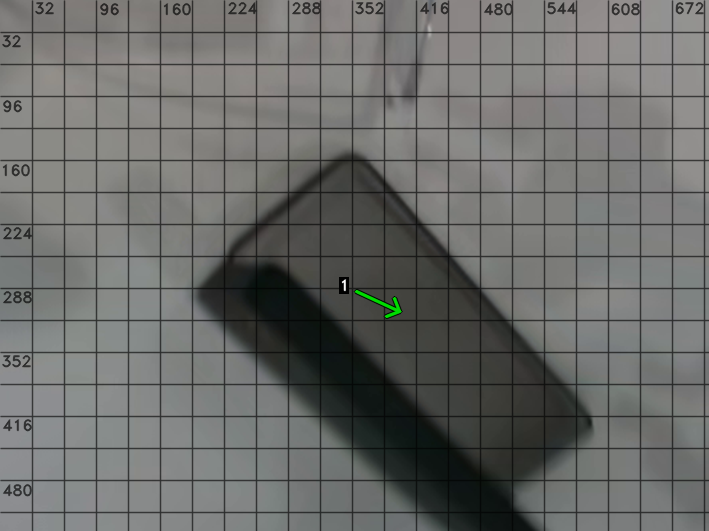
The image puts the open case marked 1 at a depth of 40.1 centimetres.
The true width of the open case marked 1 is 8.7 centimetres.
